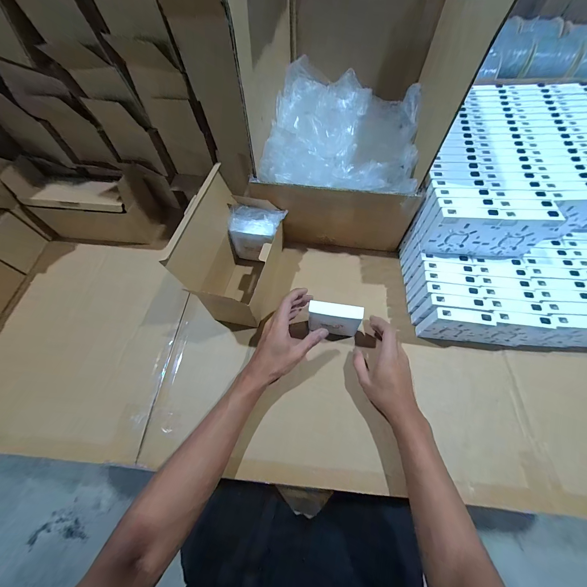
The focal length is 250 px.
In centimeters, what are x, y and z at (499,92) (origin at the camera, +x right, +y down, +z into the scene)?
(42.7, -41.8, 52.3)

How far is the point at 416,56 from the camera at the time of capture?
491 mm

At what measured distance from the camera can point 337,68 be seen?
52.6cm

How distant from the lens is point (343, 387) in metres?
0.423

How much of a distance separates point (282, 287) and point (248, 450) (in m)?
0.287

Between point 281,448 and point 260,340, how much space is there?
0.169m

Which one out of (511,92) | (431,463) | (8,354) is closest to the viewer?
(431,463)

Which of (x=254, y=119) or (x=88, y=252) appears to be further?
(x=88, y=252)

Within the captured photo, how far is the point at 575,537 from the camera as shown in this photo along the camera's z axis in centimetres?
82.8

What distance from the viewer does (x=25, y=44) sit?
373 mm

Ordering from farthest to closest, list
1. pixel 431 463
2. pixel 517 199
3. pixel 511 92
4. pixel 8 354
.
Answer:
pixel 511 92
pixel 8 354
pixel 517 199
pixel 431 463

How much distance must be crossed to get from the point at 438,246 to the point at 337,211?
0.199 metres

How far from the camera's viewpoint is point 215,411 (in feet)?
1.188

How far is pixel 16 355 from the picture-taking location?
1.510 feet

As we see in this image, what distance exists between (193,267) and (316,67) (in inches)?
19.47

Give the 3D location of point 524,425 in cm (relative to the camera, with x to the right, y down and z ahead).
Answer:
(35.6, 20.4, 38.9)

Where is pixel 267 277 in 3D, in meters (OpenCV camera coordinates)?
(-0.054, -0.032, 0.516)

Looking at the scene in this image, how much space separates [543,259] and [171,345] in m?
0.673

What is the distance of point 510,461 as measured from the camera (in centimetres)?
36.7

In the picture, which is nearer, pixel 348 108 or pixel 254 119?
pixel 254 119

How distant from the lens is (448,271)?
430mm

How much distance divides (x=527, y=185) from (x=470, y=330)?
24.6 centimetres

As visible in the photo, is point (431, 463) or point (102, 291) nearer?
point (431, 463)
